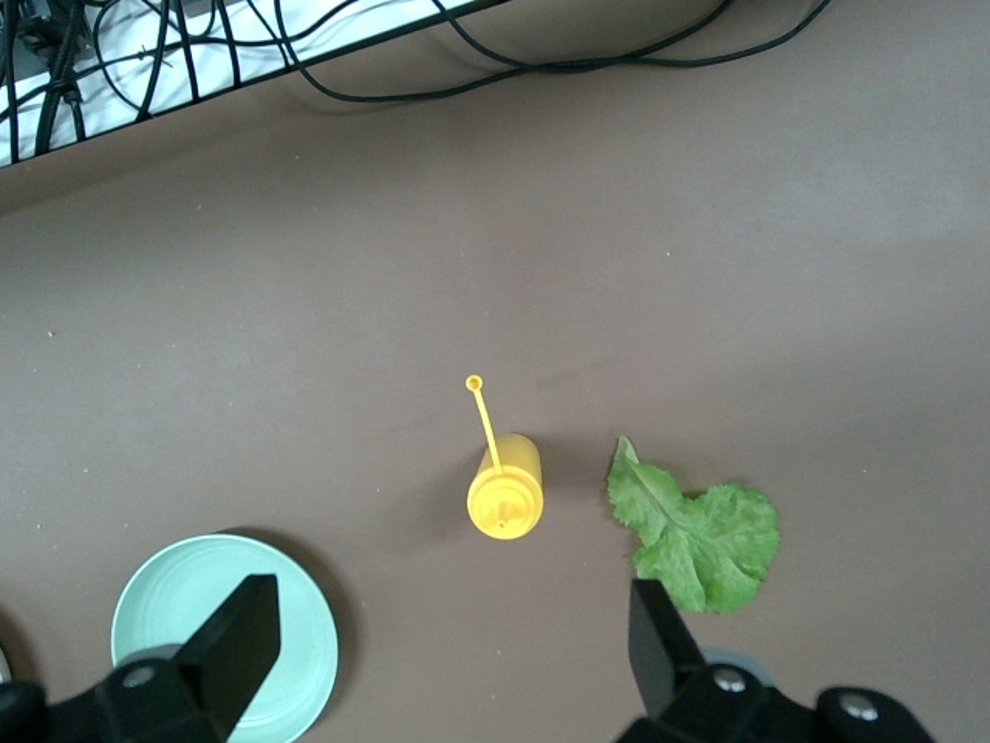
Exercise: find the lateral displacement from the fingertips to the lettuce leaf seen at <696, 536>. Answer: Lining my fingers up with the lettuce leaf seen at <696, 536> takes a sideways move of 17.7 cm to the right.
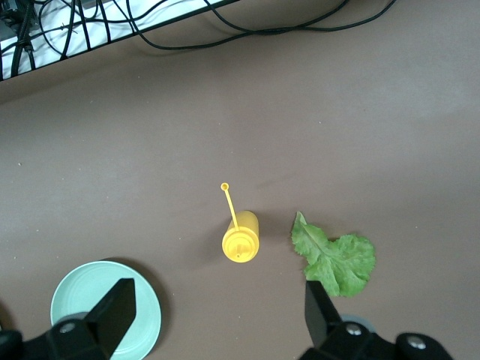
Exercise: find the lateral displacement from the fingertips to the ruffled green lettuce leaf seen at <335, 259>. Answer: Lining my fingers up with the ruffled green lettuce leaf seen at <335, 259> takes a sideways move of 17.2 cm to the right.
